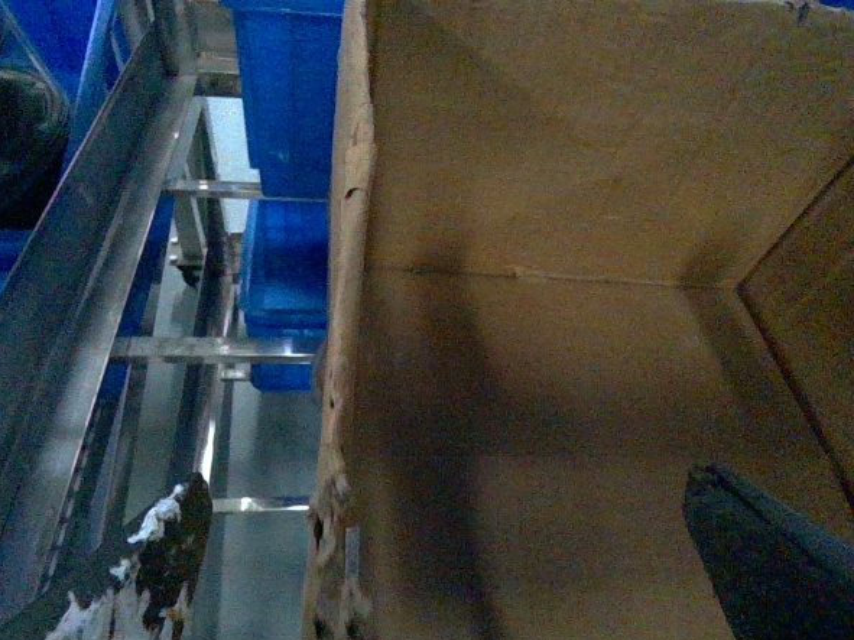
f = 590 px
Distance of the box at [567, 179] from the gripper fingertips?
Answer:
Distance is 29.5 cm.
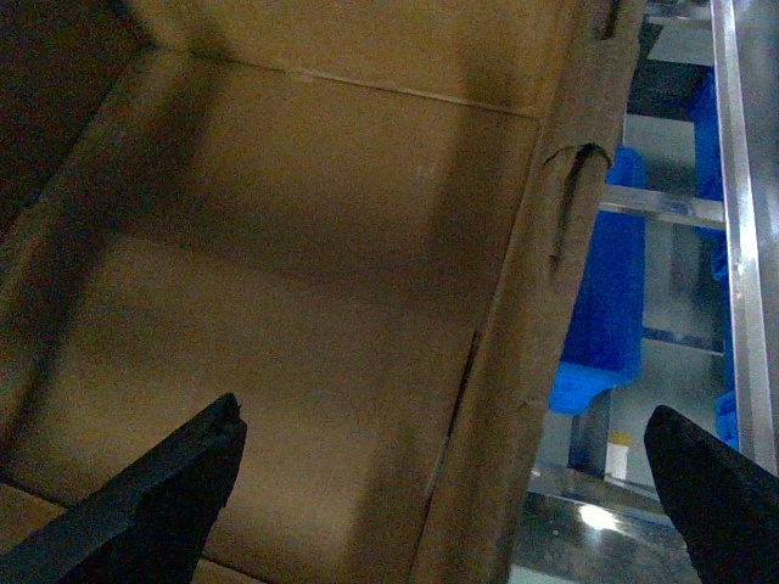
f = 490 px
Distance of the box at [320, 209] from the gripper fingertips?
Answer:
Distance is 22.5 cm.
